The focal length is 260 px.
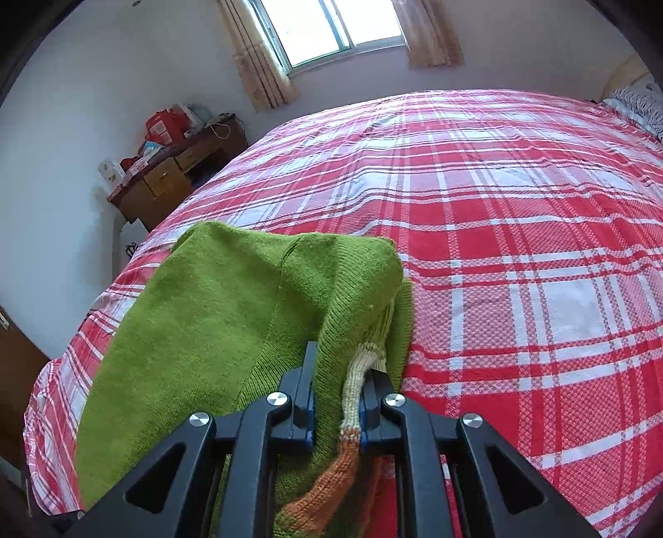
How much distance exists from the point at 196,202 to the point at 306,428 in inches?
21.51

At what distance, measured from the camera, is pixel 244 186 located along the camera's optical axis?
0.424m

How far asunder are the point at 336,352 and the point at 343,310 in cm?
1.8

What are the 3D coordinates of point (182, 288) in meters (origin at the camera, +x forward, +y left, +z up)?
(0.166, 0.113, -0.003)

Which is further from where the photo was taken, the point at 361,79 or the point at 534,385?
the point at 361,79

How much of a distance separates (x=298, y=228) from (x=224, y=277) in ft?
0.318

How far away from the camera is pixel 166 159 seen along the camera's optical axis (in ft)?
4.140

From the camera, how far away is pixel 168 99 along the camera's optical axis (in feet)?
5.047

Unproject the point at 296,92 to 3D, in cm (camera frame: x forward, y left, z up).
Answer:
(153.1, 28.9, 147.2)

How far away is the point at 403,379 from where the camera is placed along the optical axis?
0.114 m

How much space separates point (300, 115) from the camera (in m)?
1.690

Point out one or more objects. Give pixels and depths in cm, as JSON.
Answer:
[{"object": "small green knit sweater", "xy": [215, 315], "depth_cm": 15.2}, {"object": "red plaid bed", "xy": [517, 257], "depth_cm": 13.6}]

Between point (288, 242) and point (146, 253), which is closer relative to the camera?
point (288, 242)

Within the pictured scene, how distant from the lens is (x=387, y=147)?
0.335 m

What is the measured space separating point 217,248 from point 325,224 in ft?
0.325

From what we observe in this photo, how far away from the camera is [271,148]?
2.071 feet

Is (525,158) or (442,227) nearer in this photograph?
(442,227)

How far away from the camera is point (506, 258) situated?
139 mm
